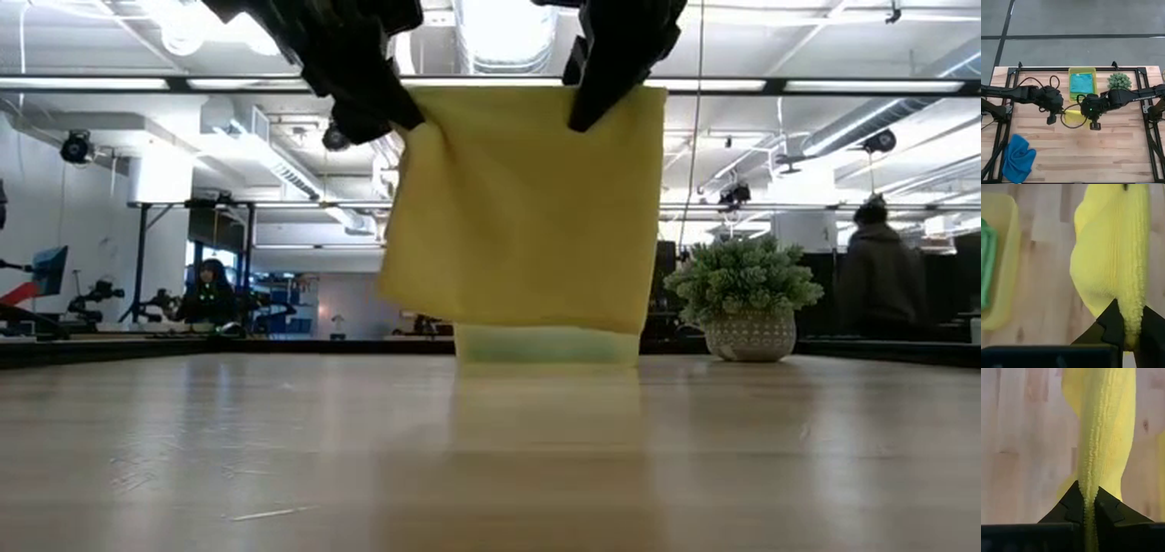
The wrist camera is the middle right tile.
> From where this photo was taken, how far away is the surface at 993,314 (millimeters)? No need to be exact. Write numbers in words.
Two hundred seventy-eight millimetres
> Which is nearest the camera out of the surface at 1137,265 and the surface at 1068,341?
The surface at 1137,265
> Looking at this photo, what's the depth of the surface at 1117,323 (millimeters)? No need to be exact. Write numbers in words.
Seventy millimetres
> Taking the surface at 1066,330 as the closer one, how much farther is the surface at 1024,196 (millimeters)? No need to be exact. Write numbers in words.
Ninety-eight millimetres
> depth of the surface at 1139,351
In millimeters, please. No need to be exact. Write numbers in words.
Seventy-three millimetres
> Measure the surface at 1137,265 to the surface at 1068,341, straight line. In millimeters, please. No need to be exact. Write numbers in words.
Two hundred two millimetres
